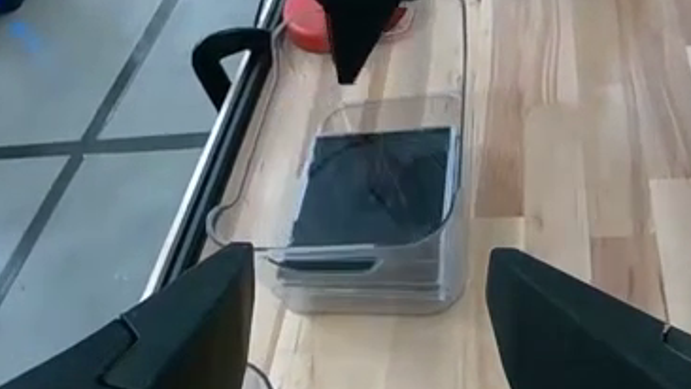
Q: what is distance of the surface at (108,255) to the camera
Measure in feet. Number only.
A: 6.0
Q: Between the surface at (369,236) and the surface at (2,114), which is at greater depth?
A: surface at (2,114)
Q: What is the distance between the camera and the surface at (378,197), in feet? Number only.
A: 1.7
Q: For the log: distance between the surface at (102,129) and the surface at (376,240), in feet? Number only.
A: 6.8
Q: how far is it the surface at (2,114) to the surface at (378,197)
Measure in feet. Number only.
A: 8.5
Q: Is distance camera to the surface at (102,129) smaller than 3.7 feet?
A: No.
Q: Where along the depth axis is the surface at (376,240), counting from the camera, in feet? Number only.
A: 1.6
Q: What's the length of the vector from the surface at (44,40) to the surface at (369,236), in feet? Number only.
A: 9.8
